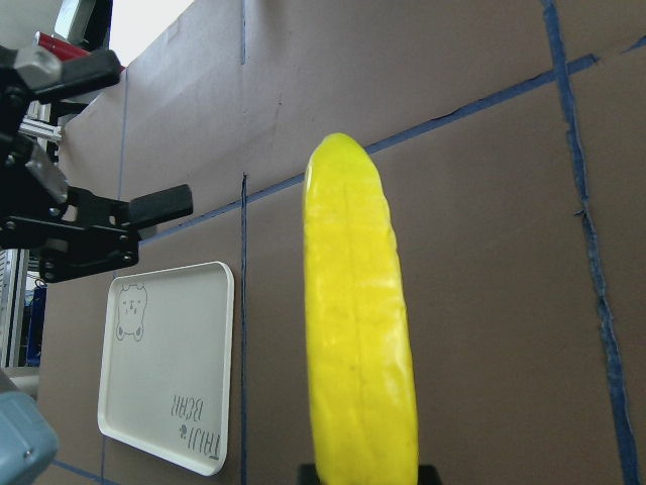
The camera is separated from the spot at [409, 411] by 10.9 centimeters.
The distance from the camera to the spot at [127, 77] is 97.3 centimeters.
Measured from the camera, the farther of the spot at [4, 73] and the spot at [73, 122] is the spot at [73, 122].
